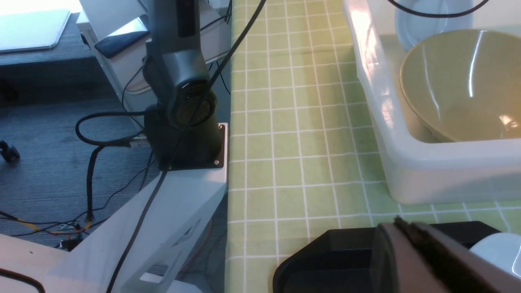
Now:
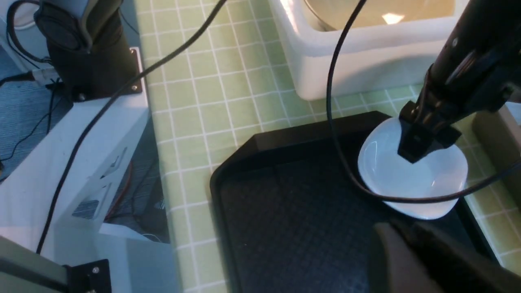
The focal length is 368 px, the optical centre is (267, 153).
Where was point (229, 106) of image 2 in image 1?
[307, 192]
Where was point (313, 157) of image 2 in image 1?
hidden
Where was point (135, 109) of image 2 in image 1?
[214, 183]
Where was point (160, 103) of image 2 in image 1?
[238, 181]
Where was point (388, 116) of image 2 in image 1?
[495, 230]
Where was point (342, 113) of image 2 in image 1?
[437, 217]
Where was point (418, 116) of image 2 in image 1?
moved
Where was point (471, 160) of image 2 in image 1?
out of view
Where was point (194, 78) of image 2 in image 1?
[275, 158]
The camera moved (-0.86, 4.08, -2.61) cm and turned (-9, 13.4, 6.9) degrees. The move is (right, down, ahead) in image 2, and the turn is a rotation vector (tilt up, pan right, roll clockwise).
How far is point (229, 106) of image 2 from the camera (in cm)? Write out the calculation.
Match in image 1: (307, 192)
Lens distortion: small
Corrected for the turn = (307, 192) rotated by (9, -13.4, -6.9) degrees = (221, 134)
Shift in y = 134 - 106 = 28 px
Pixels from centre = 134 - 153 = -19 px
Depth = (focal length * move down - pixels from centre * move ahead) / shift = (368 * 4.08 - (-19) * (-2.61)) / 28 = (1501.44 - 49.59) / 28 = 1451.85 / 28 = 51.9 cm
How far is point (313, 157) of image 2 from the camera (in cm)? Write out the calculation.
Match in image 1: hidden, so can't triangulate
Estimated depth: about 47.5 cm
